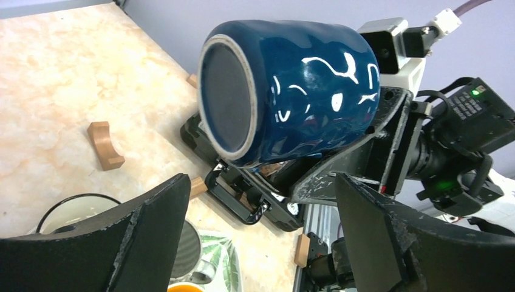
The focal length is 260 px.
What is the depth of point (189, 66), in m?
0.725
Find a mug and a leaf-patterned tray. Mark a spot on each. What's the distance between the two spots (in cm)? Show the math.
Mug: pixel (288, 74), depth ≈ 12.4 cm
Leaf-patterned tray: pixel (218, 249), depth ≈ 46.6 cm
Difference across the image ≈ 23.6 cm
Depth difference = 46.6 − 12.4 = 34.2 cm
Distance = √(difference across the image² + depth difference²) = √(23.6² + 34.2²) = 41.6 cm
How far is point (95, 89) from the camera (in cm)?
46.8
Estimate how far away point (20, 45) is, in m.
0.418
